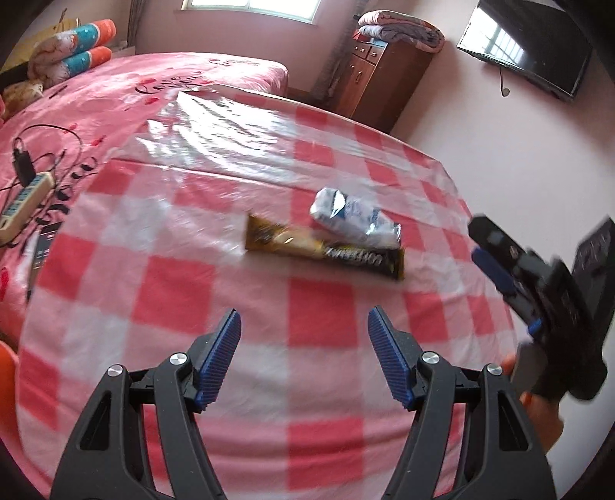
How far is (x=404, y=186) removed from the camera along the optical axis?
336 millimetres

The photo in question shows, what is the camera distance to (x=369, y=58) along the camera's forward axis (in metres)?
1.160

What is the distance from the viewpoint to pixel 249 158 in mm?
256

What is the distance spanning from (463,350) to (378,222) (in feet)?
0.556

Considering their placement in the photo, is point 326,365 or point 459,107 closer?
point 326,365

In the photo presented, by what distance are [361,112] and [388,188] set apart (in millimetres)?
1346

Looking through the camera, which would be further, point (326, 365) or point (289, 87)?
point (289, 87)

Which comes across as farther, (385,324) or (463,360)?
(463,360)

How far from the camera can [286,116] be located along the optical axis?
0.347 meters

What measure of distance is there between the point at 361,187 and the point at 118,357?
0.310 meters

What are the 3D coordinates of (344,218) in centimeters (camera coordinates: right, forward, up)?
(3.6, 20.9, 2.9)

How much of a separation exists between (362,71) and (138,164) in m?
1.697

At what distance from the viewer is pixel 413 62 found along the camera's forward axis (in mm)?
989

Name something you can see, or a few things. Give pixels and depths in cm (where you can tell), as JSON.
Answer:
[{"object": "crumpled white-and-blue wrapper", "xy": [353, 216], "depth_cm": 21.5}, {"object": "brown-and-gold coffee sachet", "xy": [322, 252], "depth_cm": 19.2}, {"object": "checked table", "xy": [185, 292], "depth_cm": 15.2}, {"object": "clear plastic sheet", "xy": [230, 131]}]

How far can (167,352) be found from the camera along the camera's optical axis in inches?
4.91

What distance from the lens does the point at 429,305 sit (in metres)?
0.215

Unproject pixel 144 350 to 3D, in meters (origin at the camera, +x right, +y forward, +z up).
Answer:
(-0.105, 0.119, -0.065)

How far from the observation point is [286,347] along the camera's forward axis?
154 millimetres
